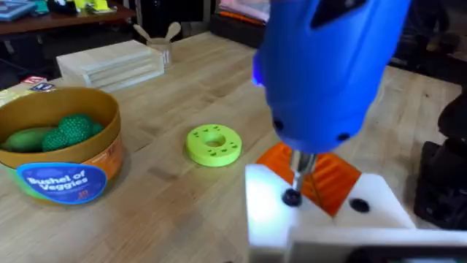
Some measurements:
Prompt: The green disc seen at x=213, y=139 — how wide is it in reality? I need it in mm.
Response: 85 mm

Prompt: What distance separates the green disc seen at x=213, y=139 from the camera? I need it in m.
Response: 0.434 m

